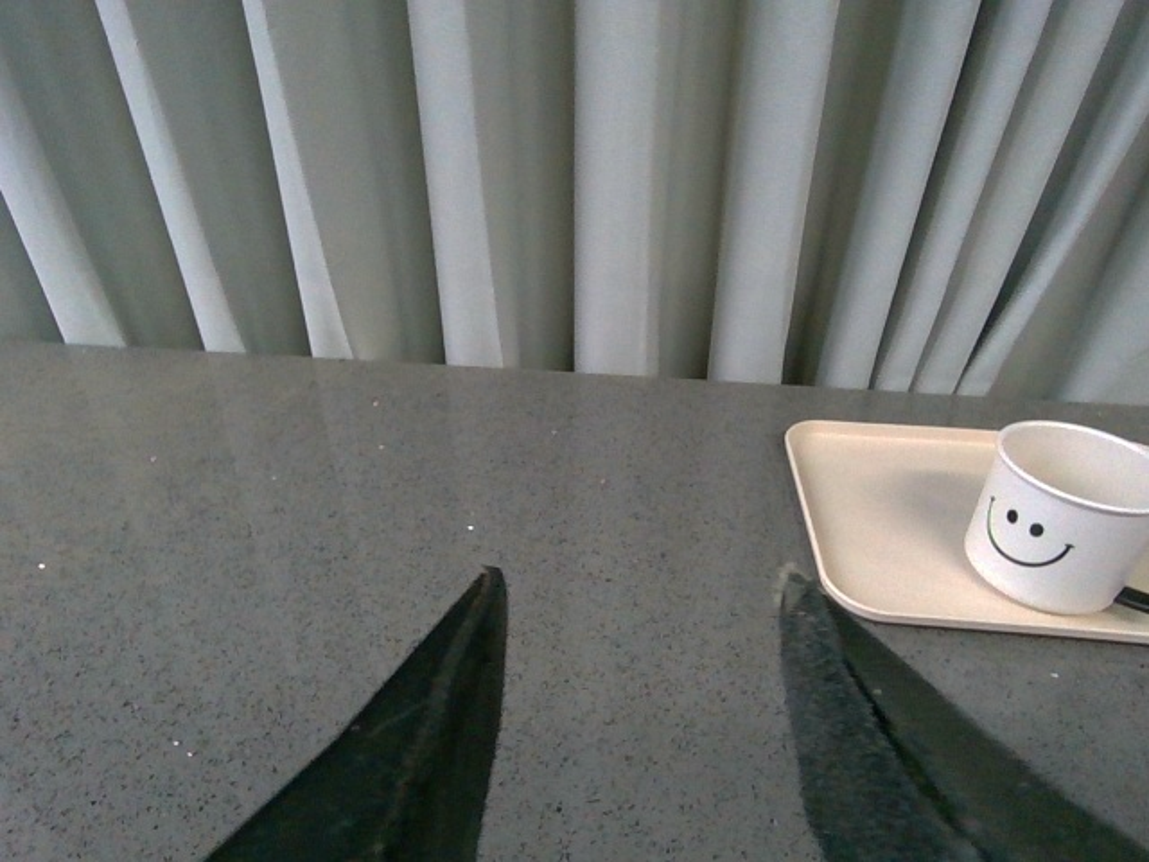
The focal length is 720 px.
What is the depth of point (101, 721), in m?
0.35
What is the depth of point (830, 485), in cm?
53.8
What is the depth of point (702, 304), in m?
0.69
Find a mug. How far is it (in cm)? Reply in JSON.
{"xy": [1060, 528], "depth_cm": 39.1}
